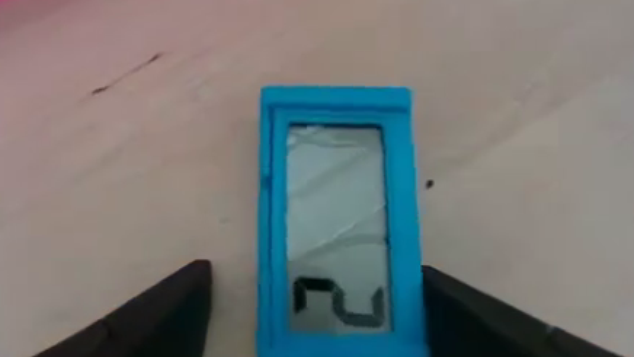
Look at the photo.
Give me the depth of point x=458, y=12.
4.9 inches.
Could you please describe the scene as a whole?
A blue object with a greyish, display-like panel lies on a pale, slightly marked surface. Black segment-like markings appear at the lower end of the panel. Two dark, blurred gripper fingers extend in from the lower left and lower right.
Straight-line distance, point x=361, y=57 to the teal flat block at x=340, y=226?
1.8 inches.
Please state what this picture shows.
The picture shows a bright blue framed object with a grey panel, positioned between two dark gripper fingers on a pale surface.
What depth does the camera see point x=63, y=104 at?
4.1 inches.
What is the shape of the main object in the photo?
It is rectangular.
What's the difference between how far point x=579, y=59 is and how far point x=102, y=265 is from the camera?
1.1 inches.
